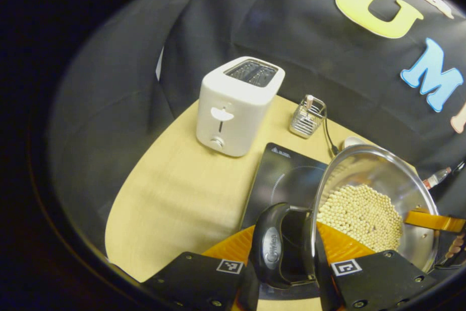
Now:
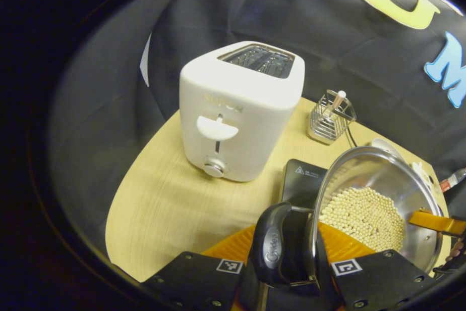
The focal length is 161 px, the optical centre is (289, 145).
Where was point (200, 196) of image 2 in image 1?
[199, 188]
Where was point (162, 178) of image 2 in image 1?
[163, 170]
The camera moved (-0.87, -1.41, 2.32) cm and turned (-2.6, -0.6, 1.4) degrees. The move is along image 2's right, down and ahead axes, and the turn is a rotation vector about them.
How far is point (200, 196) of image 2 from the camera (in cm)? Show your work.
Match in image 1: (199, 188)
Lens distortion: too large to triangulate
Depth by eye ≈ 20.0 cm
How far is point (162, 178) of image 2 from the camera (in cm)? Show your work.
Match in image 1: (163, 170)
Lens distortion: too large to triangulate
Depth by eye ≈ 18.6 cm
